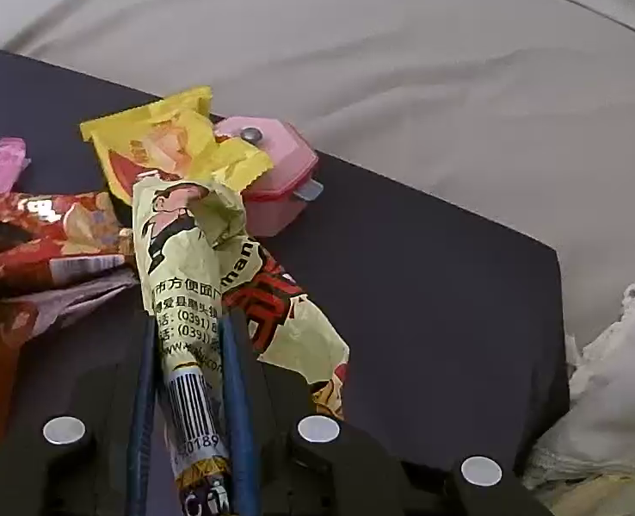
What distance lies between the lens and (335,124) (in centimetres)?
40.7

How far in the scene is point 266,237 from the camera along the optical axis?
0.281 meters

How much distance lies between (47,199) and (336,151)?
215 millimetres

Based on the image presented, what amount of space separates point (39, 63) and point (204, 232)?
0.362 m

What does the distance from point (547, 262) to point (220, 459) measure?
24.9 centimetres

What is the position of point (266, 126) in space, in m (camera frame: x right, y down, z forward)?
(-0.027, -0.071, 0.282)

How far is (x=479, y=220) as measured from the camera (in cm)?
30.3

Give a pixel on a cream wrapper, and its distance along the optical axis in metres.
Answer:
(184, 289), 0.120 metres

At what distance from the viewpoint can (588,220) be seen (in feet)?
1.190

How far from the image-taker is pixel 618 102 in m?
0.458

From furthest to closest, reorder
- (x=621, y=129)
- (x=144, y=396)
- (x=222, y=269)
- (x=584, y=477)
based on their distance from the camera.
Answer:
(x=621, y=129) > (x=584, y=477) > (x=222, y=269) > (x=144, y=396)

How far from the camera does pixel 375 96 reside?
0.429 metres

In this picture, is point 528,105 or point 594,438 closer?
point 594,438

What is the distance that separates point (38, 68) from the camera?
38.8 cm

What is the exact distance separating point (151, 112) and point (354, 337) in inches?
6.63

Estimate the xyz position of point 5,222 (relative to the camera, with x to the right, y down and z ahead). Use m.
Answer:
(-0.153, -0.015, 0.231)

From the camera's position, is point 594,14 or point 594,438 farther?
point 594,14

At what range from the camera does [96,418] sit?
81mm
